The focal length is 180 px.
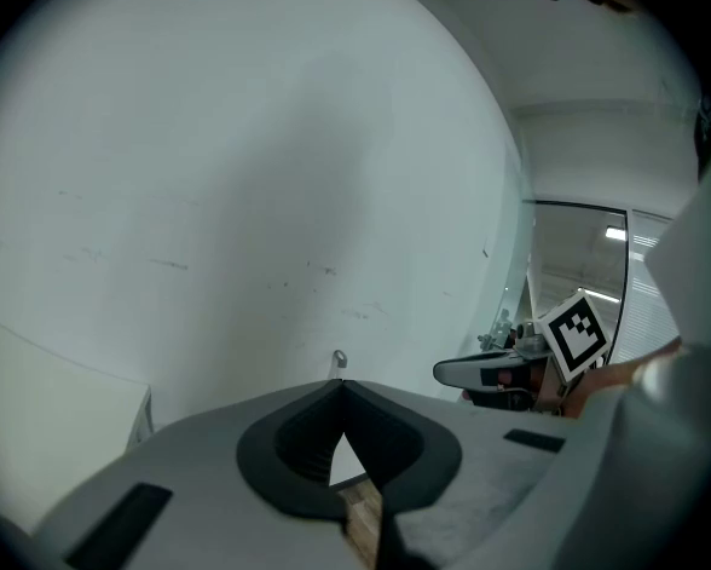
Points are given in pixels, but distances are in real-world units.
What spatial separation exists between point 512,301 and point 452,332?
2.578 feet

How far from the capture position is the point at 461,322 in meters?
0.809

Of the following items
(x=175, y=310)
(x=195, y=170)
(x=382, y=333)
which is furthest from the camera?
(x=382, y=333)

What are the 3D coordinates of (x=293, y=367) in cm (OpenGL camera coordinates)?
(-13.8, -18.4, -37.2)

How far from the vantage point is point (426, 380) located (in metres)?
0.753

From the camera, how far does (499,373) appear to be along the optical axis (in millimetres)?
157

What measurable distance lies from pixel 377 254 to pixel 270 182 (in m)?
0.277

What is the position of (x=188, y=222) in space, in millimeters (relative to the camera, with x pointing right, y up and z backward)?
(-259, 102, -214)

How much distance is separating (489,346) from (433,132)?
2.966ft

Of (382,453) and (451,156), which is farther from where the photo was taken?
(451,156)

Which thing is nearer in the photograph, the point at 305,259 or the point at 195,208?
the point at 195,208

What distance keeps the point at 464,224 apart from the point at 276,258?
68.8cm

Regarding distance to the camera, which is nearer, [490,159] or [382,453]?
[382,453]

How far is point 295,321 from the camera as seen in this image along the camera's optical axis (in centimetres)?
35.5

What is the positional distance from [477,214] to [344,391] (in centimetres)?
88.3

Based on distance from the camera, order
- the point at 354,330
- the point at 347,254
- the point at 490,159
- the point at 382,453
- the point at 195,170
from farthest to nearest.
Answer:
1. the point at 490,159
2. the point at 354,330
3. the point at 347,254
4. the point at 195,170
5. the point at 382,453

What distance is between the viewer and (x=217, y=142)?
20.7 centimetres

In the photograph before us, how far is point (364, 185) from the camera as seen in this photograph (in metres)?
0.375

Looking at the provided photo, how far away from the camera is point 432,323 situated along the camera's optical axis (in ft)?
2.135

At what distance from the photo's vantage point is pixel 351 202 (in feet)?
1.204

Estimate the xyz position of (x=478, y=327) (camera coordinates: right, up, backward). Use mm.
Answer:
(744, -249, -985)

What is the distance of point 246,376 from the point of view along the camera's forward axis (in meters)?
0.315

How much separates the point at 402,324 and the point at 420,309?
0.089m
